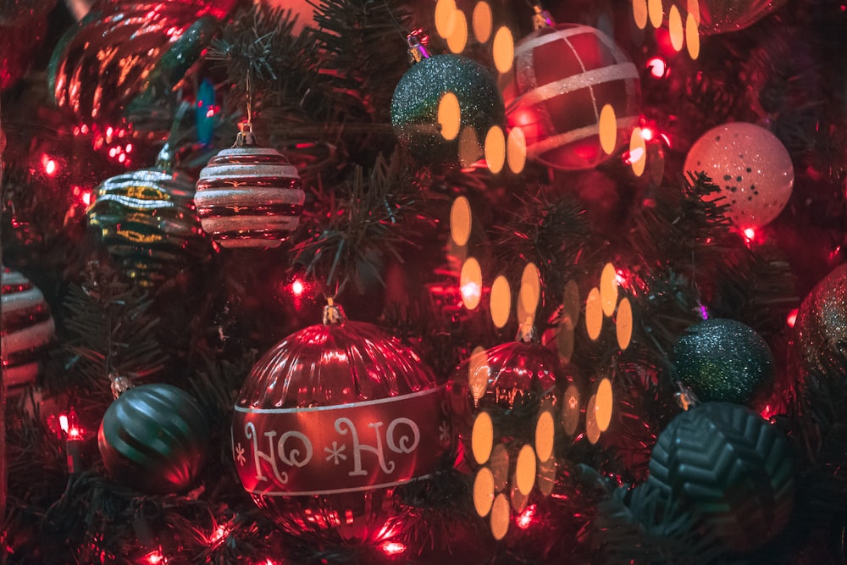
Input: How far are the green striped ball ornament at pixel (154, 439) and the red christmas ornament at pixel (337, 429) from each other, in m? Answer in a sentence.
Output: As the crow flies, the green striped ball ornament at pixel (154, 439) to the red christmas ornament at pixel (337, 429) is 0.155 metres.
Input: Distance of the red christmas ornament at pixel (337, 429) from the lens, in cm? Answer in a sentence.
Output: In camera coordinates, the red christmas ornament at pixel (337, 429) has a depth of 86.5 centimetres.
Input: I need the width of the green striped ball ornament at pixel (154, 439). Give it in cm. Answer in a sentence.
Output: The real-world width of the green striped ball ornament at pixel (154, 439) is close to 8.0 centimetres.
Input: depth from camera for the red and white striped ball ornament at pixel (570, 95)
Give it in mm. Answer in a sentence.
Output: The camera is separated from the red and white striped ball ornament at pixel (570, 95) by 938 millimetres.
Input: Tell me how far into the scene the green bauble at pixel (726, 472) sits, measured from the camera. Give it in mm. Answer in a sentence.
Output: The green bauble at pixel (726, 472) lies at roughly 778 millimetres from the camera.
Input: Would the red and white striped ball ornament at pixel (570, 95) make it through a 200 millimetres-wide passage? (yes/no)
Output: yes
